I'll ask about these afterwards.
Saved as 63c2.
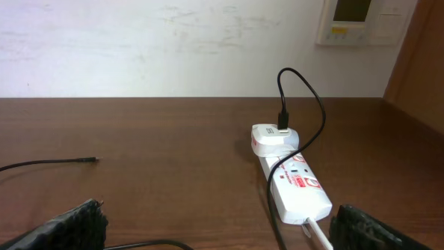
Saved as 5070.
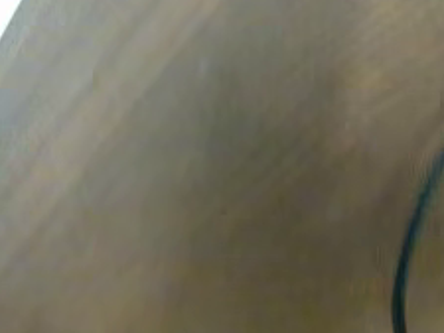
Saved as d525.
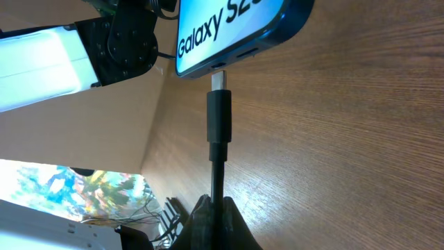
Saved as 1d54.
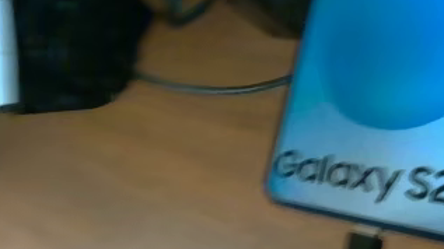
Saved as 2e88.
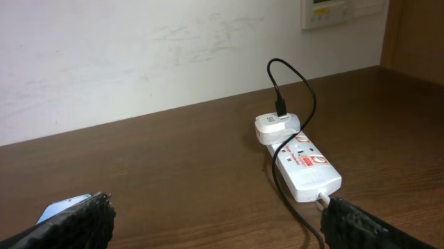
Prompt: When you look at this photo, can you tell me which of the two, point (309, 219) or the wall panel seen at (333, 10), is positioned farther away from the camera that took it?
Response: the wall panel seen at (333, 10)

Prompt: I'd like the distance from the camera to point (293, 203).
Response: 0.291 meters

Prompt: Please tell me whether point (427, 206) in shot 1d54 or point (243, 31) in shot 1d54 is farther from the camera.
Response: point (243, 31) in shot 1d54

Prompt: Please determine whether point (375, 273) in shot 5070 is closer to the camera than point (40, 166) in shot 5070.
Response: yes

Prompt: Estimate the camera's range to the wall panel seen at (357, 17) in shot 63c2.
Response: 0.559 meters

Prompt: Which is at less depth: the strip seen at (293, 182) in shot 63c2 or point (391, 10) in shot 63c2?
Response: the strip seen at (293, 182) in shot 63c2

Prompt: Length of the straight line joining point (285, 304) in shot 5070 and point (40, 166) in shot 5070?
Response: 0.258 meters

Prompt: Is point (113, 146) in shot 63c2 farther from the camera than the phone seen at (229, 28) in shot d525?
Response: yes

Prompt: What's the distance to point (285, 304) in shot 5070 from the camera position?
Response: 0.308 meters

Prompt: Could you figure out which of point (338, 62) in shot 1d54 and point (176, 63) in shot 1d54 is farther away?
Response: point (176, 63) in shot 1d54

